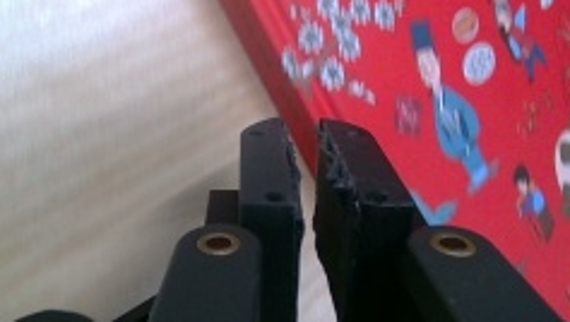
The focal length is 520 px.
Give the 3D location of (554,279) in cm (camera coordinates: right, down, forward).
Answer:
(8.6, 3.8, 17.2)

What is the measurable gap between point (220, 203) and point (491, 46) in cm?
11.6

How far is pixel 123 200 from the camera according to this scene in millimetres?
106

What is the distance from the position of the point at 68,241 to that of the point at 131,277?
0.048ft

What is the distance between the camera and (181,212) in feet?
0.371

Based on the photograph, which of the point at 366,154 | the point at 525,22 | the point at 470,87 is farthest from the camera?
the point at 525,22

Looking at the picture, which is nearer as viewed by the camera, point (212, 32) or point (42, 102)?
point (42, 102)

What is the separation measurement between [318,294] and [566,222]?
9.9cm

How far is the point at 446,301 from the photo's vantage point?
60 mm

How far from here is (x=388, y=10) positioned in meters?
0.142

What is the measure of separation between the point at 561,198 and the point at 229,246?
0.149 metres

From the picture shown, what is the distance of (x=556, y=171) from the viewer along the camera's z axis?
179 millimetres

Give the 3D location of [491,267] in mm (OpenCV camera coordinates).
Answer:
(25, 13, 65)

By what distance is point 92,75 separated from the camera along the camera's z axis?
4.16 inches

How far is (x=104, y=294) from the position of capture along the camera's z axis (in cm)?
10.2

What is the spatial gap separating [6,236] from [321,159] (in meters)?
0.059

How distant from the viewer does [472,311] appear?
5.8cm

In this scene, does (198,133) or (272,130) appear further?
(198,133)

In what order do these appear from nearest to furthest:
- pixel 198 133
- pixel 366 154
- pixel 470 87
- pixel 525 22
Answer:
1. pixel 366 154
2. pixel 198 133
3. pixel 470 87
4. pixel 525 22

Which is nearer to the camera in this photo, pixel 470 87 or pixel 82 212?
pixel 82 212

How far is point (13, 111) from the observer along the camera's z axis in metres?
0.096

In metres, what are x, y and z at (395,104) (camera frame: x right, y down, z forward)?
(0.027, -0.014, 0.133)

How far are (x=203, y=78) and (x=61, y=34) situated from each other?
0.106ft
